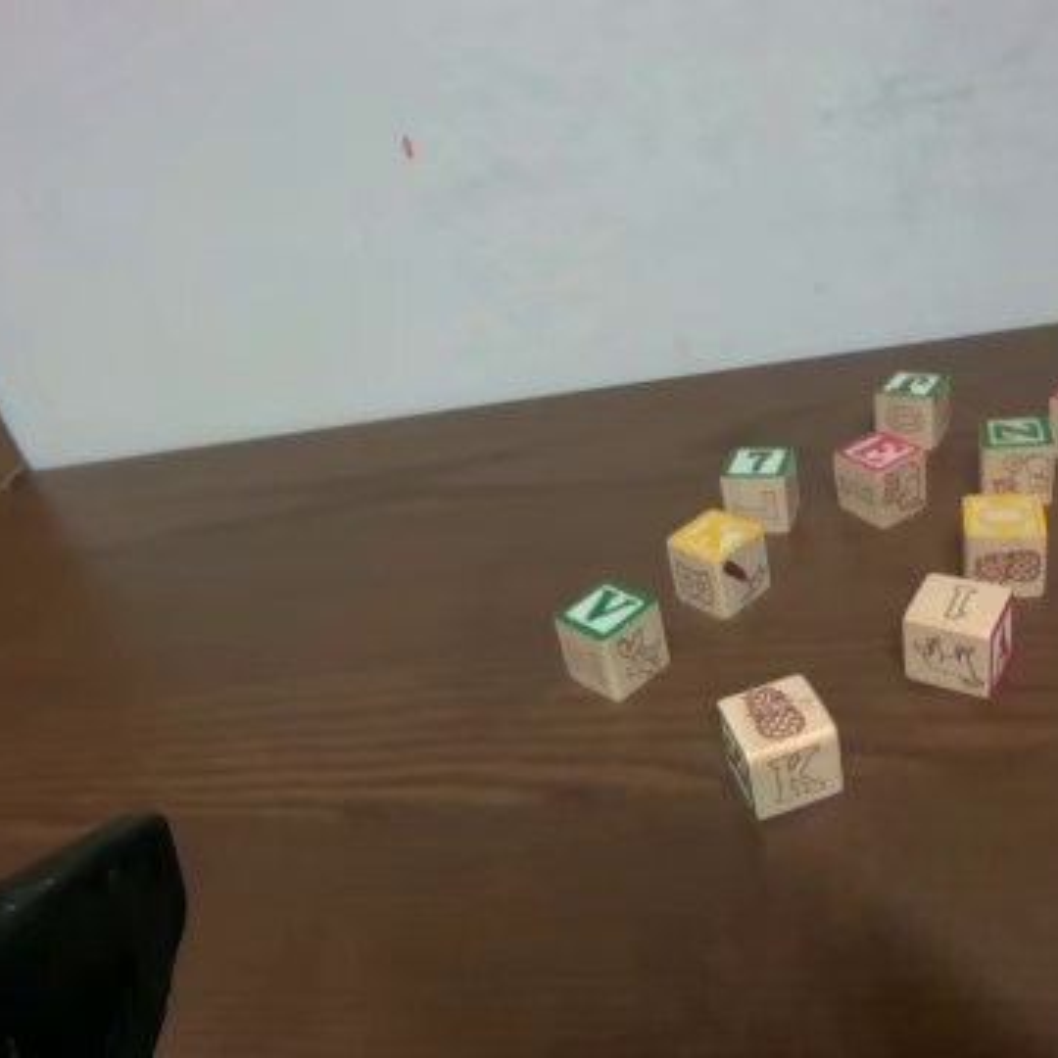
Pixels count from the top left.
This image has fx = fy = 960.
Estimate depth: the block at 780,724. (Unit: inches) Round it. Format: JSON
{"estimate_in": 12}
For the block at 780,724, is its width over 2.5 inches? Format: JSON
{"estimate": false}
